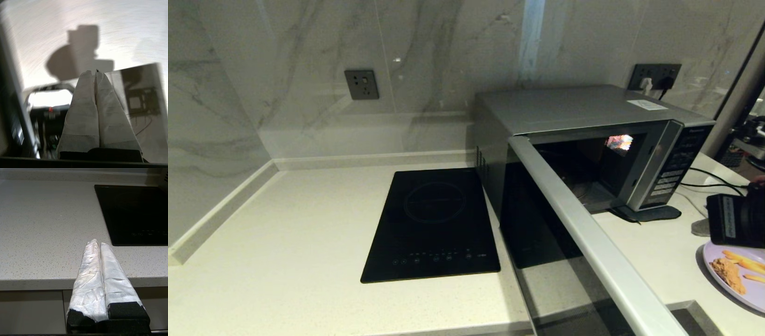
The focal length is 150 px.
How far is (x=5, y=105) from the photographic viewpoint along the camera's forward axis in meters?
0.357

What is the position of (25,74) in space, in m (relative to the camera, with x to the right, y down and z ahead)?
(-0.138, -0.022, 0.349)

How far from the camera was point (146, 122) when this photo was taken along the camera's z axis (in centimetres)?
35.8

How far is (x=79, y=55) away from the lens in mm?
342

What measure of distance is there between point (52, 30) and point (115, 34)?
0.470ft

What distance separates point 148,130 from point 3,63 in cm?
38.1

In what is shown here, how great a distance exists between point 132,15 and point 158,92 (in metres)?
0.182

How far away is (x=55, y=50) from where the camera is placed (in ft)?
1.128

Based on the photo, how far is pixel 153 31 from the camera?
33.1 cm

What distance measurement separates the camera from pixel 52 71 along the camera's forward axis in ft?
1.135

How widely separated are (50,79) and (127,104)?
18.9 cm

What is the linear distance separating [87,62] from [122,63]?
0.077m

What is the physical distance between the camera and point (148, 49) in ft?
1.093

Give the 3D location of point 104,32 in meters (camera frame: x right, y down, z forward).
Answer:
(0.046, -0.115, 0.337)

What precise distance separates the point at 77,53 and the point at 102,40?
62 mm

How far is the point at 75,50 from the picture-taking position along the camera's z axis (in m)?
0.342

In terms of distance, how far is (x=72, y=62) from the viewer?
0.344 metres

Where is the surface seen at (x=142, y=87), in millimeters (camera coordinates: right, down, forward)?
(134, 7, 349)
